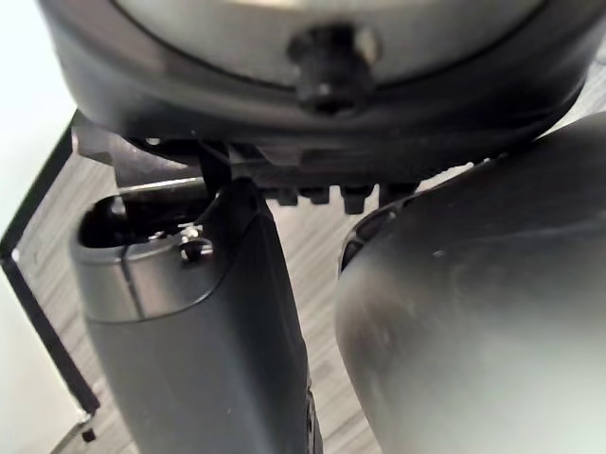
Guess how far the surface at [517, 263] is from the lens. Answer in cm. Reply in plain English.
From where the picture was taken, the surface at [517, 263] is about 6.2 cm away.
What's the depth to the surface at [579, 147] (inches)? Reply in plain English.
The surface at [579, 147] sits 2.8 in from the camera.
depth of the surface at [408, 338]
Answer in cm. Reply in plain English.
From the viewpoint of this photo, the surface at [408, 338] is 6.9 cm away.
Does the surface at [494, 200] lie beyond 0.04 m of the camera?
Yes
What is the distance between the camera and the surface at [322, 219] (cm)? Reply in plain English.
The camera sees the surface at [322, 219] at a depth of 63.9 cm.
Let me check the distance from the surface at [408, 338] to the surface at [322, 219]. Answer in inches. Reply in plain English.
The distance from the surface at [408, 338] to the surface at [322, 219] is 22.5 in.
